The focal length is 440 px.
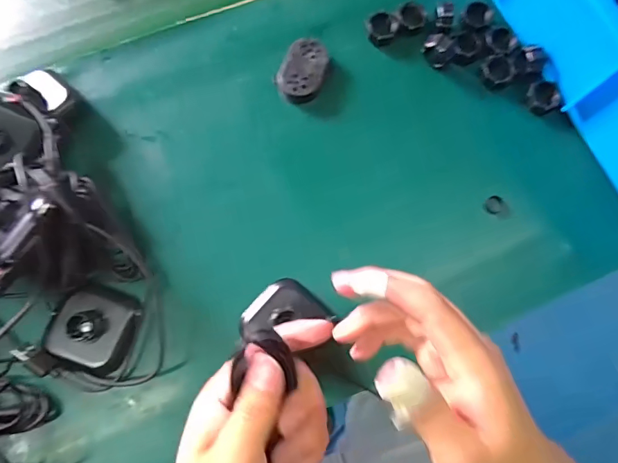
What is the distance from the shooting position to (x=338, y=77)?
0.37 metres

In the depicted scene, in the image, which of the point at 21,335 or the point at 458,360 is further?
the point at 21,335

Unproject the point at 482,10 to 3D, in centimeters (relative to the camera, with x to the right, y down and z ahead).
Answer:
(15.1, -19.3, 38.5)

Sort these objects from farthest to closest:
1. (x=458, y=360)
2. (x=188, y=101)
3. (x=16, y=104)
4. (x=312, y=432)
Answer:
(x=188, y=101) > (x=16, y=104) > (x=312, y=432) > (x=458, y=360)

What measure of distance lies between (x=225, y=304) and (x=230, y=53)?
0.21 m

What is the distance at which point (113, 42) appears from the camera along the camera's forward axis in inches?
14.93

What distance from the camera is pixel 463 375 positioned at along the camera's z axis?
0.21 m

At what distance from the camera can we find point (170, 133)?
36.3cm

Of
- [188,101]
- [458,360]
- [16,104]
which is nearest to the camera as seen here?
[458,360]

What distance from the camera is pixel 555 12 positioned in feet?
1.09

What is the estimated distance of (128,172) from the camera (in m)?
0.35

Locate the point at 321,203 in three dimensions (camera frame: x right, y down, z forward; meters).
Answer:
(0.010, -0.024, 0.375)

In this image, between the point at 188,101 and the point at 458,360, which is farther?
the point at 188,101

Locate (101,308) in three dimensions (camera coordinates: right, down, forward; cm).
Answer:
(-15.3, 5.7, 32.6)

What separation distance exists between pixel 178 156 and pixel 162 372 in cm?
16.7

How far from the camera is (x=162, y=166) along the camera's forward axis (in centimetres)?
35.7

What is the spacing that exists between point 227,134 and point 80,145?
0.11m

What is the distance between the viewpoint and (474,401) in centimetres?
20.5

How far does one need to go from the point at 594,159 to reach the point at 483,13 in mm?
157

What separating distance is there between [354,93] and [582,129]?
191 millimetres

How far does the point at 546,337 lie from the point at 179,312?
0.95 metres

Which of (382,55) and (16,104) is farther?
(382,55)

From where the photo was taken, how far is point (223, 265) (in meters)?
0.35
